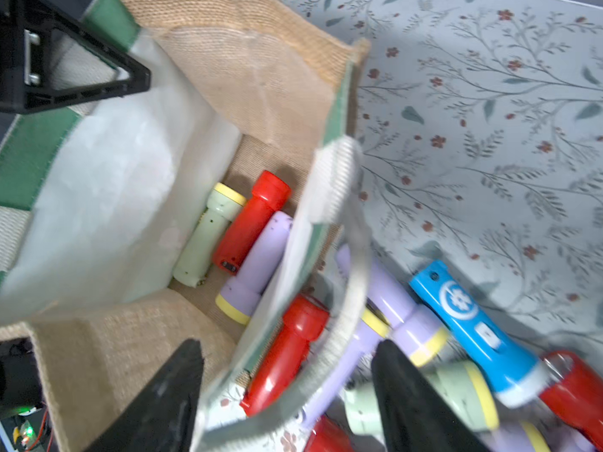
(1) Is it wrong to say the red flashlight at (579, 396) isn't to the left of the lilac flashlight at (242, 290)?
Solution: no
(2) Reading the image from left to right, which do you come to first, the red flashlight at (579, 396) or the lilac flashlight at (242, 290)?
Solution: the lilac flashlight
